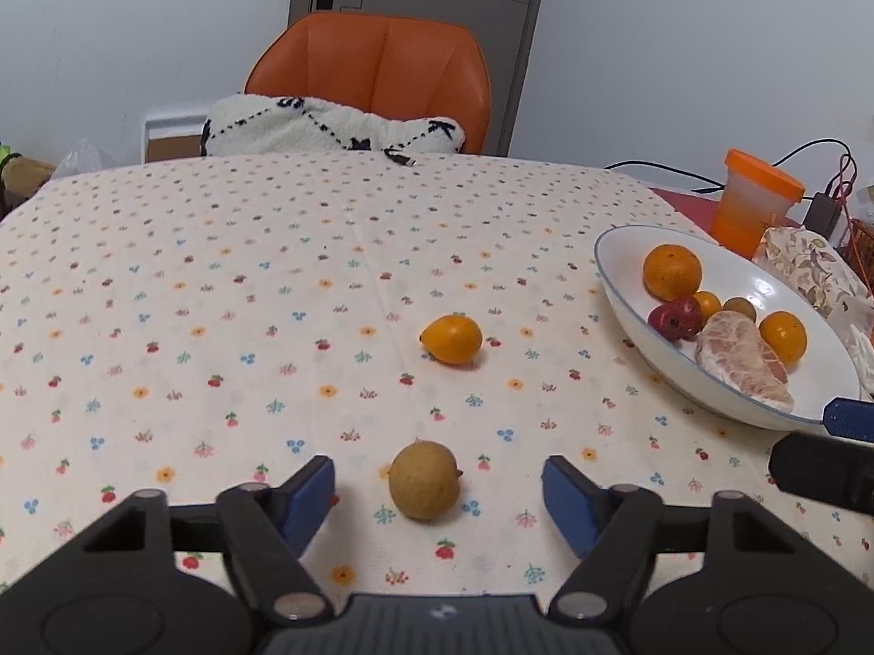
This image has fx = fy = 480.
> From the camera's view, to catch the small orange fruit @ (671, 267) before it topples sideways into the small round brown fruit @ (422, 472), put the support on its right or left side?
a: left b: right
a
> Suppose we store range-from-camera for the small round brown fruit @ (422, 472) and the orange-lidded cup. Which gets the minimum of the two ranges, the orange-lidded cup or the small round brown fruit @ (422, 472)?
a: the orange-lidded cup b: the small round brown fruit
b
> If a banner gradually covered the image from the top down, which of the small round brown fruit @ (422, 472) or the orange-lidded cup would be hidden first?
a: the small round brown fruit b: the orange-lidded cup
b
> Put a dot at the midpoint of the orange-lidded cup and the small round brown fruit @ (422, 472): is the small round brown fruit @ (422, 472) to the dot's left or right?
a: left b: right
a
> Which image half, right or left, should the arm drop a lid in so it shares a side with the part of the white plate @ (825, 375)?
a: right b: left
a
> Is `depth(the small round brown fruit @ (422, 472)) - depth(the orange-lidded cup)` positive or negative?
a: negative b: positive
a
